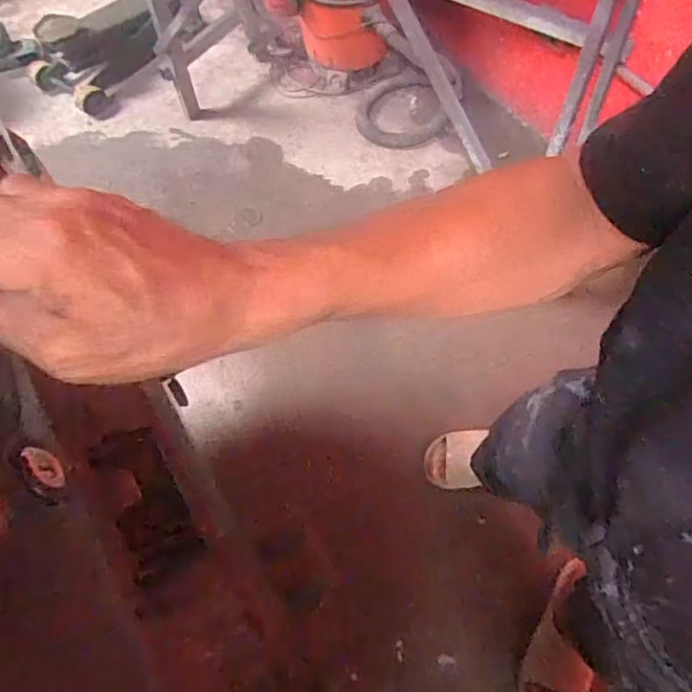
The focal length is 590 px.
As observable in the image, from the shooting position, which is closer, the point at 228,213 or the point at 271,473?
the point at 271,473

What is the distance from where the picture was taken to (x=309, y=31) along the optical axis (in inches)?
63.37

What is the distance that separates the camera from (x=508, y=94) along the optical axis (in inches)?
65.09

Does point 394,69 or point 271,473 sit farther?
point 394,69

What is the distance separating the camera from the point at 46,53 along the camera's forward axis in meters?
1.748

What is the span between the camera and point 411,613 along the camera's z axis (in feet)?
4.358

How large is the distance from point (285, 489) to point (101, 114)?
52.33 inches

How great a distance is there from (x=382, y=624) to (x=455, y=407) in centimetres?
45.5

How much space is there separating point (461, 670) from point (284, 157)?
53.94 inches

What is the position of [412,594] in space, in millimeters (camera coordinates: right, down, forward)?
(150, 504, 1343)

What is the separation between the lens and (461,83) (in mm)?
1731

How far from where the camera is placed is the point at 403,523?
1385 mm

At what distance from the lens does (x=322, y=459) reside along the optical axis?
135.6cm

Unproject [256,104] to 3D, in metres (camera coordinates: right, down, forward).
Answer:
(-0.285, -0.779, 1.845)

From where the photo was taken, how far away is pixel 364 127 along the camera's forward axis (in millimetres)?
1784

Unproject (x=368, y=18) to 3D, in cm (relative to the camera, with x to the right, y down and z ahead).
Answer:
(6.1, -94.9, 158.6)

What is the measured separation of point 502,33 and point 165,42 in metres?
0.899

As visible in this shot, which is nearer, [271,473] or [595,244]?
[595,244]

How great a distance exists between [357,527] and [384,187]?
0.927 metres

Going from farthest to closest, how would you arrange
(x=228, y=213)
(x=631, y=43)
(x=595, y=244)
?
(x=228, y=213)
(x=631, y=43)
(x=595, y=244)

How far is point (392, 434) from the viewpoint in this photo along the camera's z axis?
1.387 m

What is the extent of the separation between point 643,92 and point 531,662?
1.204 metres

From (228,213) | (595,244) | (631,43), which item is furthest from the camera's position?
(228,213)
